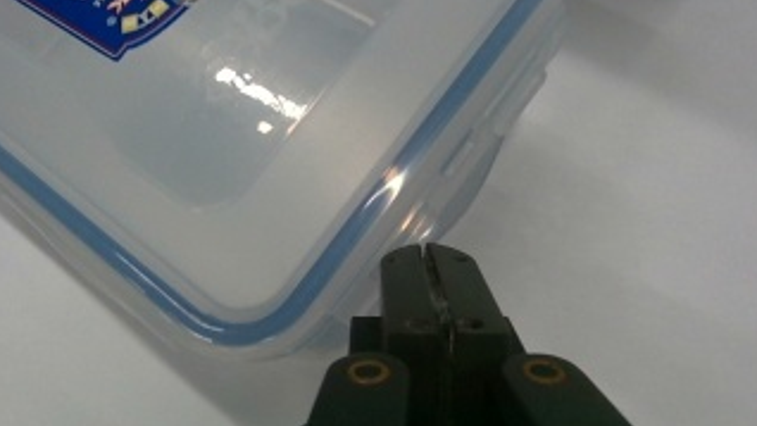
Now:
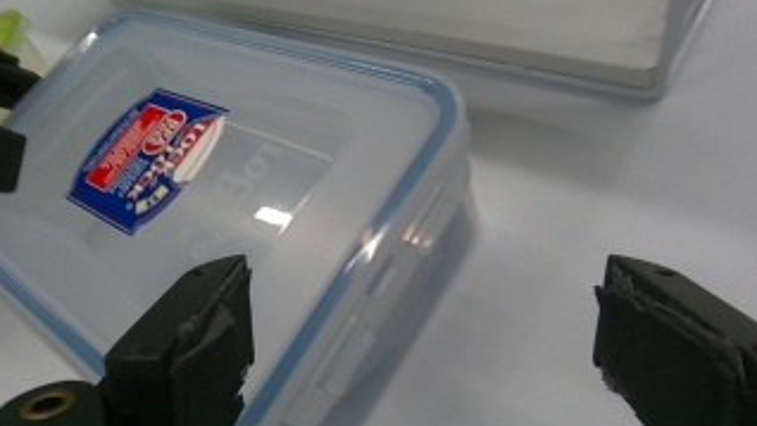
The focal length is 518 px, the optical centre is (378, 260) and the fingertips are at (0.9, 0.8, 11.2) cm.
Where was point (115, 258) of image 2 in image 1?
[91, 88]
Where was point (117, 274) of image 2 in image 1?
[96, 111]
